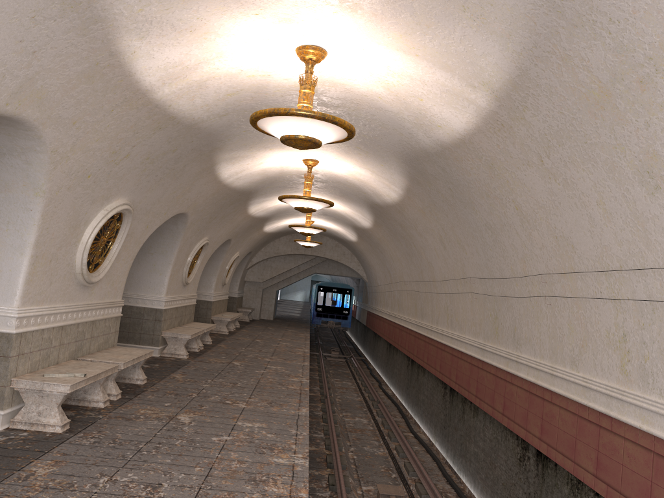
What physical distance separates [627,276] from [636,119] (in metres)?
1.42

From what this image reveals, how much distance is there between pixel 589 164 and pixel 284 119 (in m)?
2.54

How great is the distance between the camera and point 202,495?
466 centimetres

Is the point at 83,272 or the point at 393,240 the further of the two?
the point at 393,240

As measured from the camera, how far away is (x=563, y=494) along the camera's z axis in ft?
18.8

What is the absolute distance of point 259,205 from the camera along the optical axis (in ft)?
48.1

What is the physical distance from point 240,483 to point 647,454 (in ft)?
10.8

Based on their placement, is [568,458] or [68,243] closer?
[568,458]

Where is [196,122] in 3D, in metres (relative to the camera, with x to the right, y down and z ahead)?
(-1.66, -1.54, 7.04)

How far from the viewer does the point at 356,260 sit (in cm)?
2466

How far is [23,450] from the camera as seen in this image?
5255 millimetres

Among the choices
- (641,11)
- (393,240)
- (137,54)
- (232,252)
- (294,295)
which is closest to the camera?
(641,11)

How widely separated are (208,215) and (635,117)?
963 centimetres

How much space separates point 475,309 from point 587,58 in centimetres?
569

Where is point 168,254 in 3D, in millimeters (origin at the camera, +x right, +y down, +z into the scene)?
(-3344, 113, 11792)

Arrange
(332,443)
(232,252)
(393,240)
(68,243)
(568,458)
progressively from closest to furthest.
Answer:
(568,458) < (68,243) < (332,443) < (393,240) < (232,252)

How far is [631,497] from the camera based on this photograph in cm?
443

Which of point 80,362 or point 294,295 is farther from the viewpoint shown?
point 294,295

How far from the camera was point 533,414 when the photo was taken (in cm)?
641

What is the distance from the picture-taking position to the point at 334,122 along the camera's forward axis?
16.6 ft

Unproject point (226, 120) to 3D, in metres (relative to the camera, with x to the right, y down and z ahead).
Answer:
(-1.35, -1.65, 7.37)

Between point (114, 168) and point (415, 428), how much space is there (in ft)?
28.2

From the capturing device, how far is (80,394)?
715 centimetres
